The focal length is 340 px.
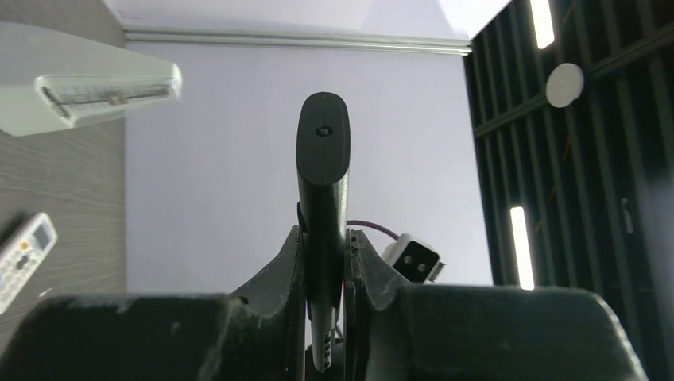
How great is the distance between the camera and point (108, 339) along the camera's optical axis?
0.031 meters

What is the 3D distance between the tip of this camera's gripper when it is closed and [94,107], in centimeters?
41.8

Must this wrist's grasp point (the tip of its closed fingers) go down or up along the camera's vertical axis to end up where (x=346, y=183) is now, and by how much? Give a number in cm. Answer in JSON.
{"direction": "up", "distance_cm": 2.0}

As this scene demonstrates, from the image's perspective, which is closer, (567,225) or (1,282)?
(1,282)

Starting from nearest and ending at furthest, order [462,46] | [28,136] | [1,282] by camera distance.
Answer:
[1,282] → [28,136] → [462,46]

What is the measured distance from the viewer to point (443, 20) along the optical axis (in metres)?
0.889

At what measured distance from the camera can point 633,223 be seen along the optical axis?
1.651 m

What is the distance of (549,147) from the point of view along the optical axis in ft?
6.626

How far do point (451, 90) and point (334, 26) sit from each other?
0.395 meters

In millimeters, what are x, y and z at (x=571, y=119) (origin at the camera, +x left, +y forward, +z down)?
(-1277, 1854, -392)

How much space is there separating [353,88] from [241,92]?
302 millimetres

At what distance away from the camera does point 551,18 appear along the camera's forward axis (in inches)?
76.53

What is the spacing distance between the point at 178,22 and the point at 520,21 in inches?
87.44

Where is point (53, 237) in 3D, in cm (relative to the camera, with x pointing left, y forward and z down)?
(37.2, 44.6, 6.1)

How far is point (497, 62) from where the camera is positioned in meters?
2.451

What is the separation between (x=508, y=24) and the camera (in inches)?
90.98

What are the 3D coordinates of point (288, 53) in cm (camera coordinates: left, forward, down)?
(13.3, 92.7, -37.4)

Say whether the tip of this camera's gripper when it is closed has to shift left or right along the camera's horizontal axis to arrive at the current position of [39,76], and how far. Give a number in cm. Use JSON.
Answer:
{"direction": "left", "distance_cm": 31.7}

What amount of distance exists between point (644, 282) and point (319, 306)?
6.878 feet

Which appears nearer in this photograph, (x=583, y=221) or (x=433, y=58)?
(x=433, y=58)

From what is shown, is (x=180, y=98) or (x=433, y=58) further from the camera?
(x=433, y=58)

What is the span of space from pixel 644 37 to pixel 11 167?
2.173 metres

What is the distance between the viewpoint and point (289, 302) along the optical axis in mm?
69

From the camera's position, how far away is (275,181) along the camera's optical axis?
2.857 ft

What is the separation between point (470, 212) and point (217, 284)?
27.69 inches

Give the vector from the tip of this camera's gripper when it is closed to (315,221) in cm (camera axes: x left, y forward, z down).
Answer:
(0.3, -5.0, -1.0)

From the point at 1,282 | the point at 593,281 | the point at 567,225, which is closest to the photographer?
the point at 1,282
